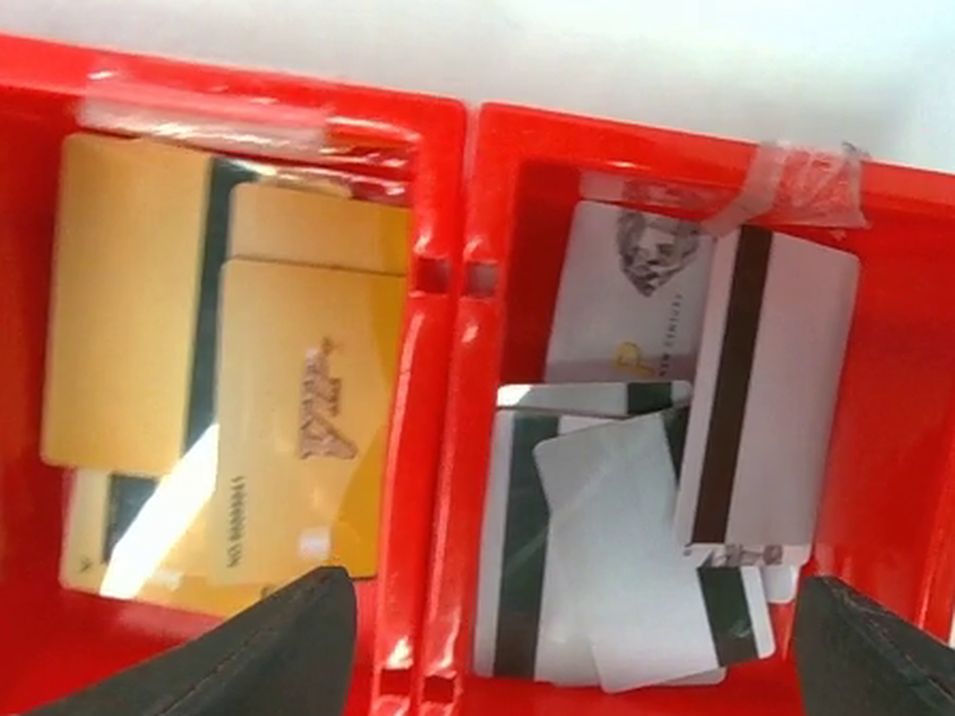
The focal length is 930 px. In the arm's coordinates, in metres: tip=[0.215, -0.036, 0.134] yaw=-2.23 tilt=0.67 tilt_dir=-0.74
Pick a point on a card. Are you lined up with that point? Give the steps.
Card: pixel (637, 255)
Going straight down, the gripper lands at: (549, 458)
Gap right in the picture ≈ 0.025 m
Gap up in the picture ≈ 0.055 m
Picture right, in the arm's axes = (cos(yaw), sin(yaw)) = (cos(-2.23), sin(-2.23)) = (-0.612, -0.790)
Picture up, in the arm's axes = (-sin(yaw), cos(yaw)) = (0.790, -0.612)
Move = gap right * picture right + gap up * picture up = 0.025 * (-0.612, -0.790) + 0.055 * (0.790, -0.612) = (0.028, -0.053) m
Goal = tip + move = (0.215, -0.036) + (0.028, -0.053) = (0.243, -0.089) m
Distance to move = sqrt(0.028^2 + (-0.053)^2) = 0.060 m
Lined up (within 0.02 m)? 0.060 >= 0.02, so no
